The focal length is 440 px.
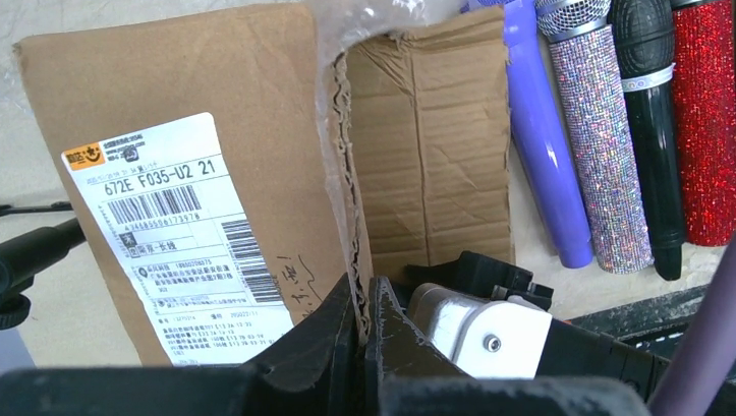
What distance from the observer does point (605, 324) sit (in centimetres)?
38.4

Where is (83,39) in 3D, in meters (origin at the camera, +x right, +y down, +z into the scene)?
(-0.108, -0.064, 0.171)

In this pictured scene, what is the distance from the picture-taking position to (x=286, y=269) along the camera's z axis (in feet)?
0.611

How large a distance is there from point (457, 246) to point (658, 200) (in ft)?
0.541

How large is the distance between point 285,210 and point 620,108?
25.1 centimetres

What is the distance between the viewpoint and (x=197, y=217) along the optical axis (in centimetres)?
18.8

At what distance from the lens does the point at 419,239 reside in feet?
1.011

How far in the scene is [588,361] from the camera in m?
0.189

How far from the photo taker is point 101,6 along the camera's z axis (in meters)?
0.302

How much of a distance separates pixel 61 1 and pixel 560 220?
38.0 centimetres

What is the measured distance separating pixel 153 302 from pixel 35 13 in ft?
0.763

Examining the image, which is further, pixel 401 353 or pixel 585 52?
pixel 585 52

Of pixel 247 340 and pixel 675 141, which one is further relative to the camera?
pixel 675 141

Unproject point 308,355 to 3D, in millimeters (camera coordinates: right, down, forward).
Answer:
(-11, 27, 79)

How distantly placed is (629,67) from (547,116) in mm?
67

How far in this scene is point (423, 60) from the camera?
0.274 meters

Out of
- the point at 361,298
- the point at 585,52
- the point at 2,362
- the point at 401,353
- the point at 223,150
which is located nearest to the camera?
the point at 401,353

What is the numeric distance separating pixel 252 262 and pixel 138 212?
5.3 centimetres

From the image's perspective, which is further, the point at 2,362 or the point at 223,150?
the point at 2,362

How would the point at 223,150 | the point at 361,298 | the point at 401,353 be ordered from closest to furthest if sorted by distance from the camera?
the point at 401,353 → the point at 361,298 → the point at 223,150

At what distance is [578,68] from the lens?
288 mm

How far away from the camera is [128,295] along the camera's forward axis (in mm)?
208

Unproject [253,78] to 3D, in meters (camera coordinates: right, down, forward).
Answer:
(-0.041, -0.047, 0.162)
